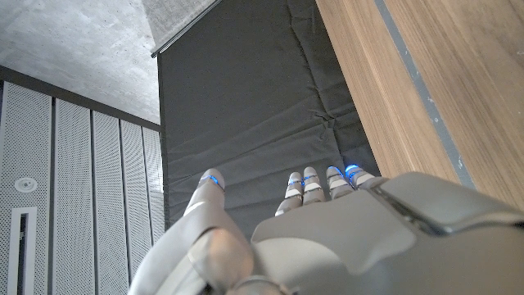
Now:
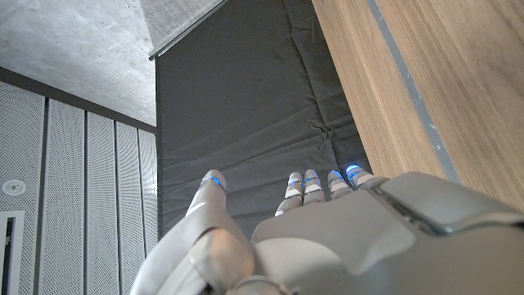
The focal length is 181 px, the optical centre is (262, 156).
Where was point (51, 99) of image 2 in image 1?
[57, 99]
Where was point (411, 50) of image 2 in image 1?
[408, 25]
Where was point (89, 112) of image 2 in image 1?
[95, 111]
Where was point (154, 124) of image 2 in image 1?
[158, 122]
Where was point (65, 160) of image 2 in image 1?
[73, 158]
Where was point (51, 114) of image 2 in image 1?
[59, 113]
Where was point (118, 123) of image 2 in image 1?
[122, 121]
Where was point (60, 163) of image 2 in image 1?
[68, 161]
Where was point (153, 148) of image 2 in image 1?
[157, 145]
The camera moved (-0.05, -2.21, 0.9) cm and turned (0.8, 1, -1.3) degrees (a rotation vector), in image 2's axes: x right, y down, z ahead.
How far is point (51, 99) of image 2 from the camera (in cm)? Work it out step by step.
Match in image 1: (57, 99)
Lens distortion: small
Corrected for the turn = (57, 99) rotated by (-0.8, -1, 1.3) degrees = (52, 96)
Disparity in y = 96 - 99 = -3 px, too small to triangulate
Depth: about 117.7 cm
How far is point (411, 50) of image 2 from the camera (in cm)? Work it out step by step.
Match in image 1: (408, 25)
Lens distortion: small, but non-square pixels can throw off triangulation
Depth: about 20.9 cm
